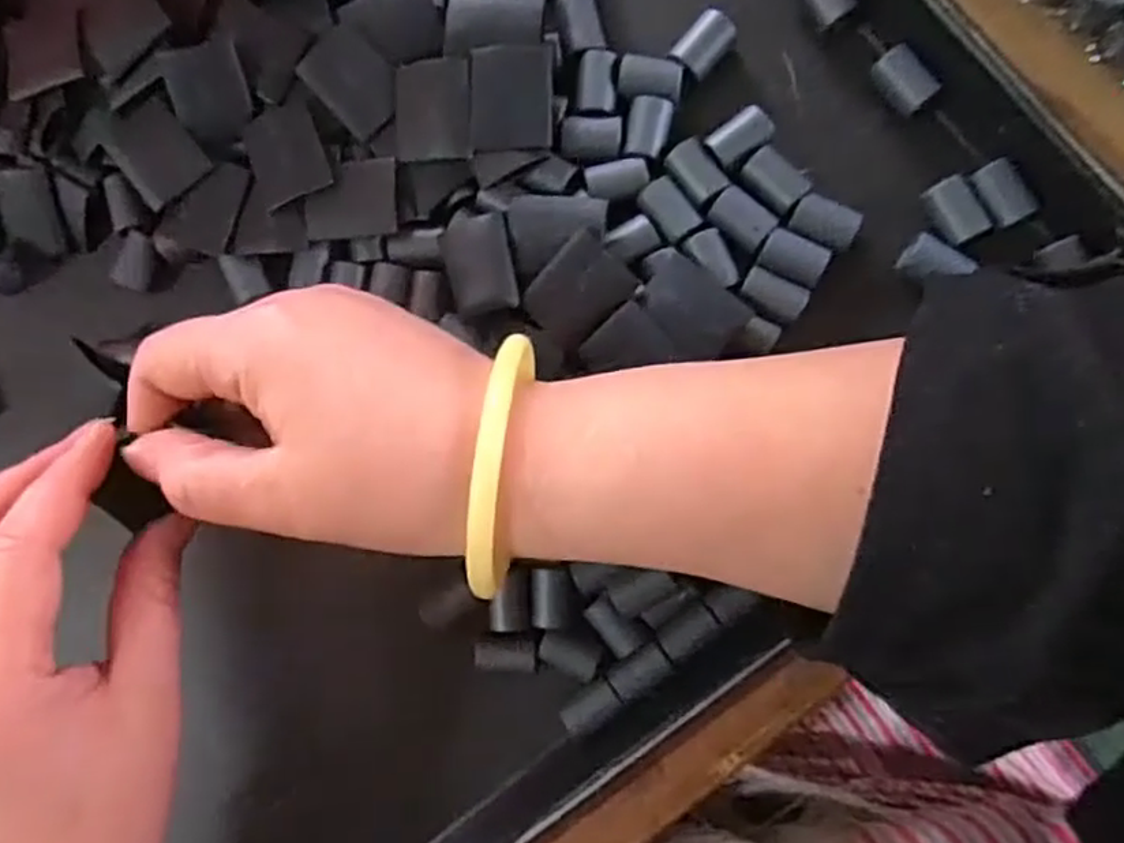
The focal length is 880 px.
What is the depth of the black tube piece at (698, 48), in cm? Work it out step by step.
Edges: (728, 16), (683, 67)
Actual span ~ 2.2 cm
Apparent span = sqrt((728 - 683)**2 + (67 - 16)**2) = 68 px
Depth = focal length * actual span / apparent span = 880 * 2.2 / 68 = 28.5 cm
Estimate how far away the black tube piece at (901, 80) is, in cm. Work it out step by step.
Edges: (881, 55), (926, 107)
Actual span ~ 2.2 cm
Apparent span = sqrt((926 - 881)**2 + (107 - 55)**2) = 69 px
Depth = focal length * actual span / apparent span = 880 * 2.2 / 69 = 28.1 cm
